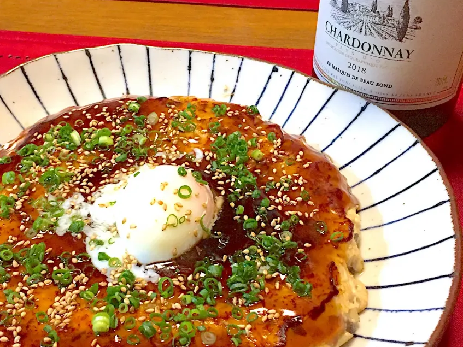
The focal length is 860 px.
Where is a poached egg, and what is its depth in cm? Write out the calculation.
Position in the image: (143, 218)
Opposite edges: (59, 234), (220, 199)
Apparent size = sqrt((220 - 59)**2 + (234 - 199)**2) = 165 px
Physical size ~ 6.8 cm
Depth = focal length * physical size / apparent size = 860 * 6.8 / 165 = 35.4 cm
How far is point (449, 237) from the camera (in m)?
0.348
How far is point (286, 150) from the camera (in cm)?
39.3
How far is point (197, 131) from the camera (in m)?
0.404
